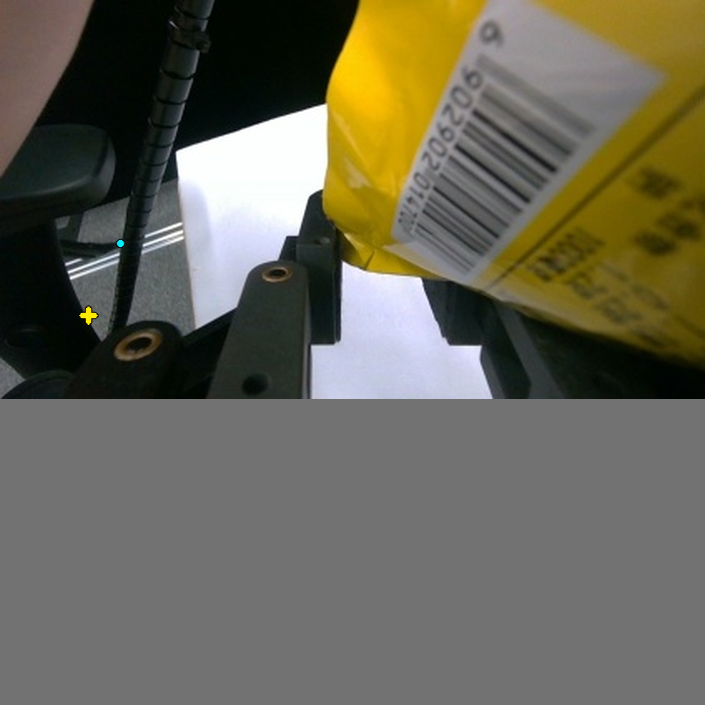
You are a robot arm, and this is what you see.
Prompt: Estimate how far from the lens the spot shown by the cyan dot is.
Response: Around 117.9 cm.

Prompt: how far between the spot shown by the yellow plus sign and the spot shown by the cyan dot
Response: Around 24.4 cm.

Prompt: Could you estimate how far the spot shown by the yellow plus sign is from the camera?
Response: Around 101.9 cm.

